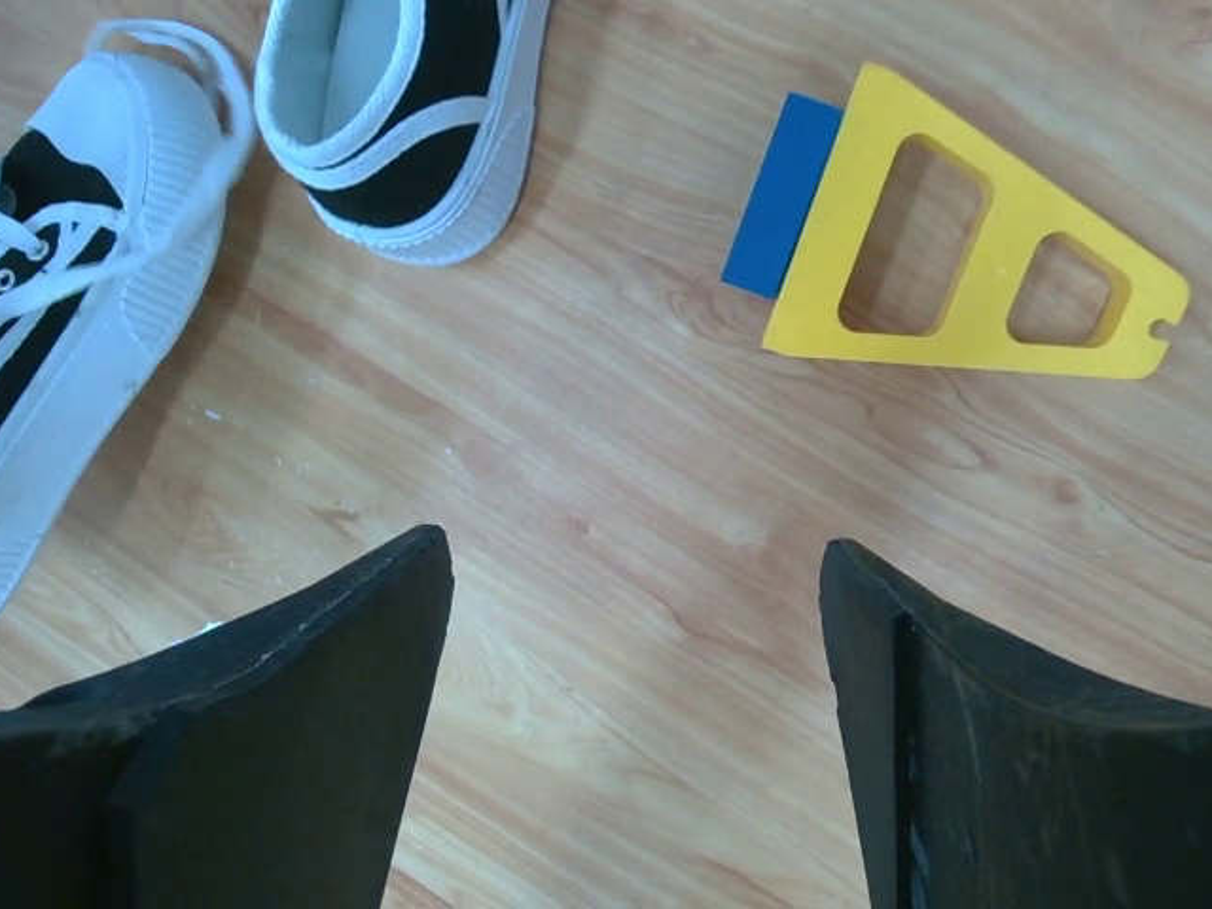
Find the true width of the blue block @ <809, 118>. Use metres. 0.020 metres
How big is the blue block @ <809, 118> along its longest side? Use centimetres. 6.4 centimetres
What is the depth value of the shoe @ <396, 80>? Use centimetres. 24.0 centimetres
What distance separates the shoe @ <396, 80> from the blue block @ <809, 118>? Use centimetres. 12.8 centimetres
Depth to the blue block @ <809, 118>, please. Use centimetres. 26.1 centimetres
